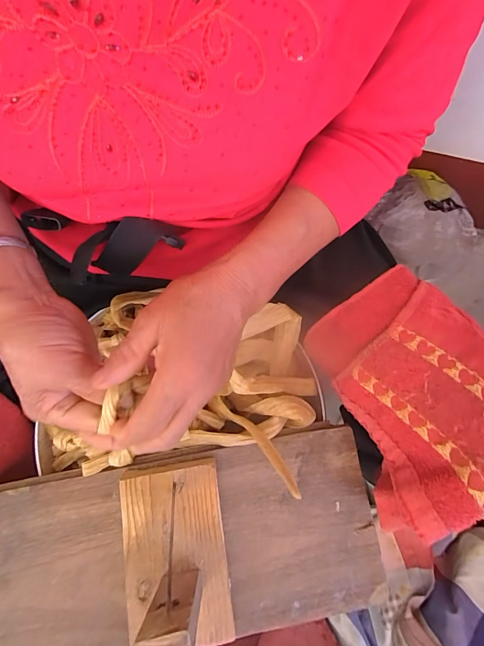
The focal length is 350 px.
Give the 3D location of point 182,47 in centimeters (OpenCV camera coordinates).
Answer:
(-3.0, -13.9, 16.2)

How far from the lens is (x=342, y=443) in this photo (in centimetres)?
36.9

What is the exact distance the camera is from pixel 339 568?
35.9 centimetres

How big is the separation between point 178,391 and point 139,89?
0.575 feet

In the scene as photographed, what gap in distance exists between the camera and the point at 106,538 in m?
0.348

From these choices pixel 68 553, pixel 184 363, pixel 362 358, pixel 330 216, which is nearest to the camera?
pixel 184 363

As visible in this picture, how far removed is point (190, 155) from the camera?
0.720 feet

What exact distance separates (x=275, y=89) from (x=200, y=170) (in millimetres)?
71

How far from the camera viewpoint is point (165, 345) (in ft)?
0.740

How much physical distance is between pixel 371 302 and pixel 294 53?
0.216 metres

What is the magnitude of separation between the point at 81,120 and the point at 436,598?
2.322 feet

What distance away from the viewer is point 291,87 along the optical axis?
18.5cm

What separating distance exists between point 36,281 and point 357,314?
0.887 ft

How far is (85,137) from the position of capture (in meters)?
0.201

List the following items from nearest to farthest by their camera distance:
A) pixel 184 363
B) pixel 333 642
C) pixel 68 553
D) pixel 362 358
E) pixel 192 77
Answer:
pixel 192 77
pixel 184 363
pixel 362 358
pixel 68 553
pixel 333 642

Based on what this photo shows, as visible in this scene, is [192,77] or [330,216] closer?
[192,77]

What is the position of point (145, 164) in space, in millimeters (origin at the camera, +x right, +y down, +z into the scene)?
(-65, -107, 223)

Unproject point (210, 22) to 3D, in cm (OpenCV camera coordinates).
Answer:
(-1.5, -14.2, 15.1)

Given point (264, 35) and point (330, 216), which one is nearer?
point (264, 35)

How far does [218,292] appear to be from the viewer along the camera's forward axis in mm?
238

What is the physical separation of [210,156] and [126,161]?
0.056m

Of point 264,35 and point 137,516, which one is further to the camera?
point 137,516

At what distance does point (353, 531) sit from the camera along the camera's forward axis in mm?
363
